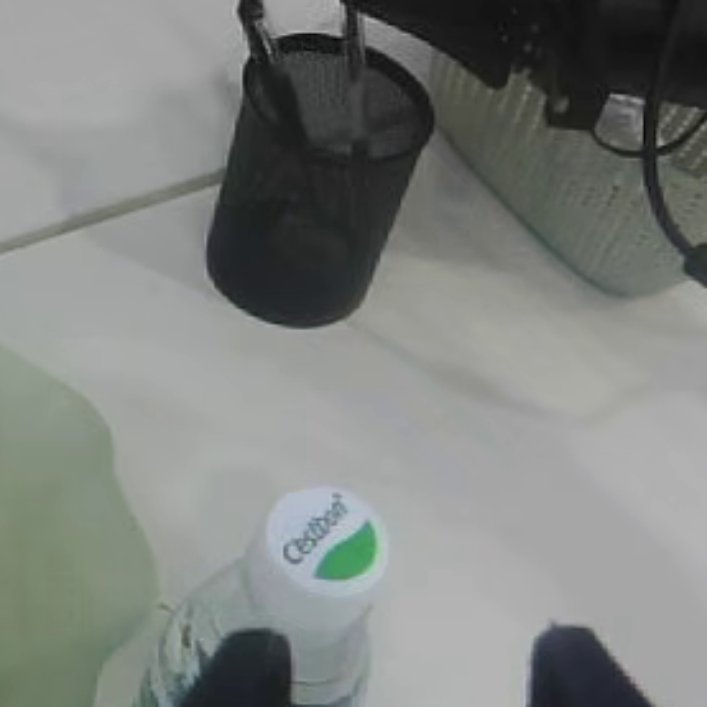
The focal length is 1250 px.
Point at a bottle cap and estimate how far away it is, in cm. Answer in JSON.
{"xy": [317, 560], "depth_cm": 28.6}
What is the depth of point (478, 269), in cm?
64.7
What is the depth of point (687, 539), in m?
0.569
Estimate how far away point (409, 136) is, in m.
0.546
